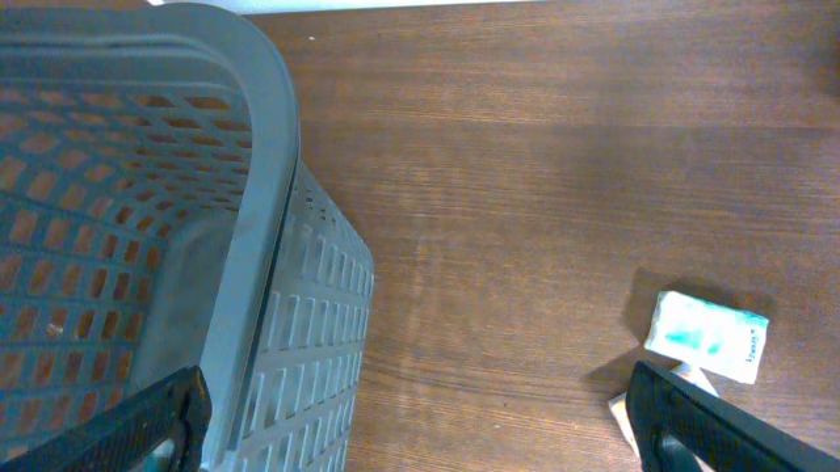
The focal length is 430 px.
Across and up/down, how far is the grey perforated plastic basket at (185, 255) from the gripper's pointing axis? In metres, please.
0.253 metres to the left, 0.144 metres down.
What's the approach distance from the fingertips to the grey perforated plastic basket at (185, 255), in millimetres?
327 millimetres.
